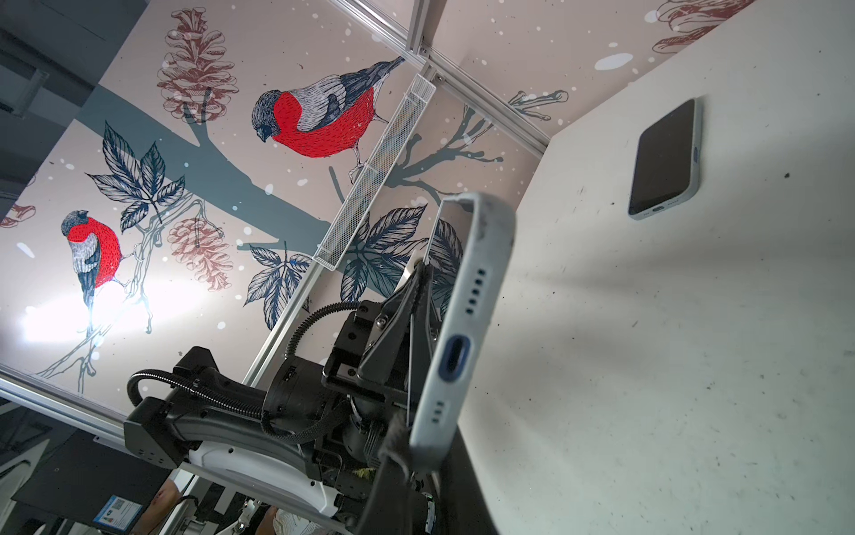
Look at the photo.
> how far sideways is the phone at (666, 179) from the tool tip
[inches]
That's 11.1 inches to the right.
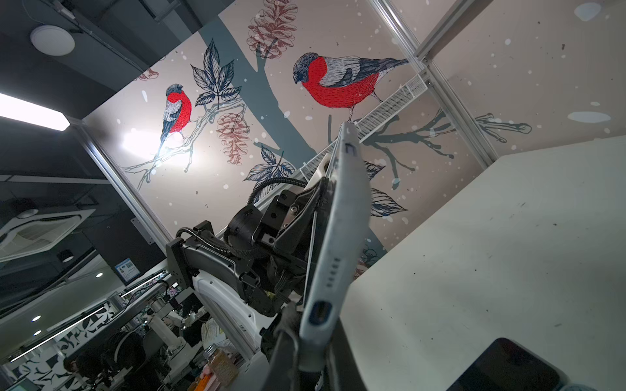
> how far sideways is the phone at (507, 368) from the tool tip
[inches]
That's 9.1 inches to the right.
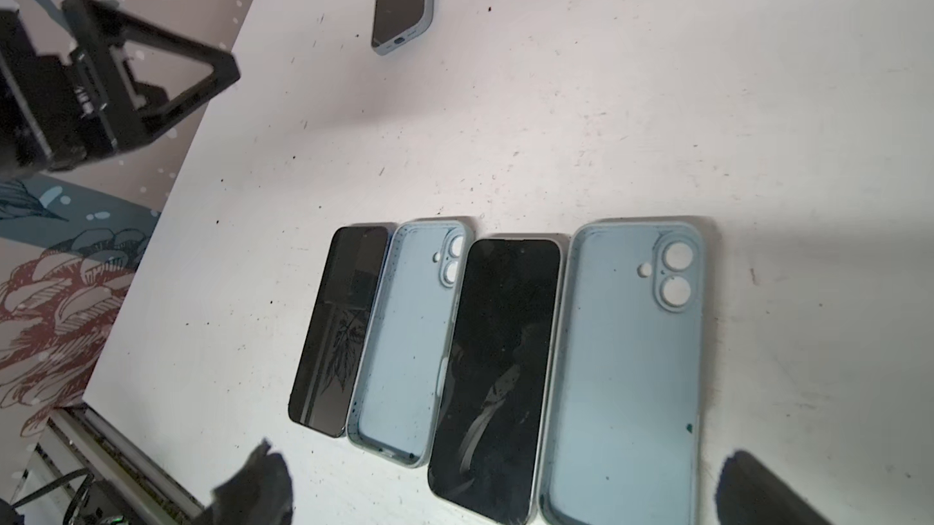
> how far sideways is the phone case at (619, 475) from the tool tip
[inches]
That's 2.2 inches to the right.
